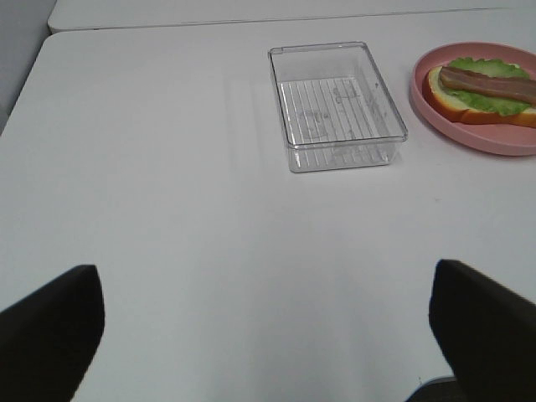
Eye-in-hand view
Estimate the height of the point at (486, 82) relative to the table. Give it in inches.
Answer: 1.4
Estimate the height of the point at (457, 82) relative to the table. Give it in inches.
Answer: 1.4
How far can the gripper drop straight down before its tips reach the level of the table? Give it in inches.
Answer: 9.6
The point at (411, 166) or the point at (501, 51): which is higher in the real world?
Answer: point at (501, 51)
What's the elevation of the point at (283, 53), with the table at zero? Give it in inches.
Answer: 1.6
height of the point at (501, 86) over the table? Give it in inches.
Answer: 1.4
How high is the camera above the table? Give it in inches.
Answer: 14.1
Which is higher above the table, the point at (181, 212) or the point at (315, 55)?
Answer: point at (315, 55)
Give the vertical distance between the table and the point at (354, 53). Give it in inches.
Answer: 1.5
